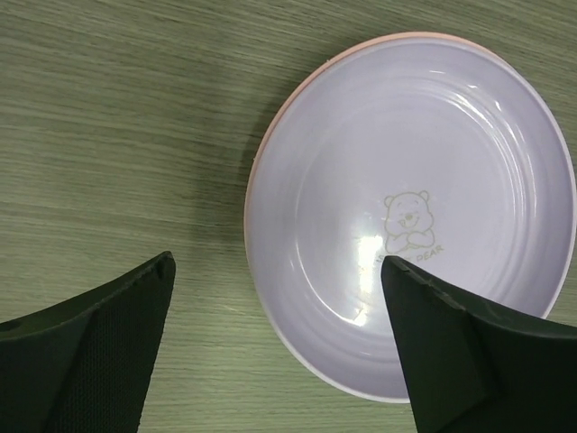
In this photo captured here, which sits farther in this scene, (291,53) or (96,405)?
(291,53)

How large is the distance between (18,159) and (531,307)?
11.77 inches

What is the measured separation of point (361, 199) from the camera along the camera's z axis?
212mm

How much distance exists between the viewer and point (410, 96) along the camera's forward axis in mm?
201

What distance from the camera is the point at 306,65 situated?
197 mm

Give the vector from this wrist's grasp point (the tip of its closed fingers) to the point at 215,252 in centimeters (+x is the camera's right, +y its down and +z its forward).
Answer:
(-3.9, 0.1, 5.3)

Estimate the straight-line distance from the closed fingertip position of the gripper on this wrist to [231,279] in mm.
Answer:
68

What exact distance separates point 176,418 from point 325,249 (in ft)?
0.451

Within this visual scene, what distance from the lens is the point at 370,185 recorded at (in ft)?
0.693

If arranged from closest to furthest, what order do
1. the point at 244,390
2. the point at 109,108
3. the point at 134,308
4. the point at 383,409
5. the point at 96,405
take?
1. the point at 96,405
2. the point at 134,308
3. the point at 109,108
4. the point at 244,390
5. the point at 383,409

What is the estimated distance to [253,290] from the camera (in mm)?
212

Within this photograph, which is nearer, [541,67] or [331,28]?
[331,28]

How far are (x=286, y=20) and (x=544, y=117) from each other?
0.156 meters

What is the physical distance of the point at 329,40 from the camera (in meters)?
0.197

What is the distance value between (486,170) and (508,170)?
14 mm

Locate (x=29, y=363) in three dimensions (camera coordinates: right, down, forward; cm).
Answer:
(-4.7, 2.6, 6.3)

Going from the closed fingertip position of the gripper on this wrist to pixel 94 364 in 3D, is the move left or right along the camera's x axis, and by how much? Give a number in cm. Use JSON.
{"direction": "left", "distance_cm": 4.4}

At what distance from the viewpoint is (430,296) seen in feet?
0.337

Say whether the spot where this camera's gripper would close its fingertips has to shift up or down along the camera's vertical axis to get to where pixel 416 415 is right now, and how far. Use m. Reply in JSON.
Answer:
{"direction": "down", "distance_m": 0.046}

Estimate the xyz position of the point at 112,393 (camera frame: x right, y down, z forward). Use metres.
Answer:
(-0.048, 0.047, 0.095)

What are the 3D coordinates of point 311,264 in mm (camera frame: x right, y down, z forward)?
(13, 27, 208)

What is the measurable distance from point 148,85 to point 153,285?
0.110 meters

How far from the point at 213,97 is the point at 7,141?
102 millimetres

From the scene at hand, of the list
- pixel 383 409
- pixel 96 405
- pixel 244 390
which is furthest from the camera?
pixel 383 409

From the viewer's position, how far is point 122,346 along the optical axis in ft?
0.329

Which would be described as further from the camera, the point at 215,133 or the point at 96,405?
the point at 215,133

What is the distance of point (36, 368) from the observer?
0.214ft
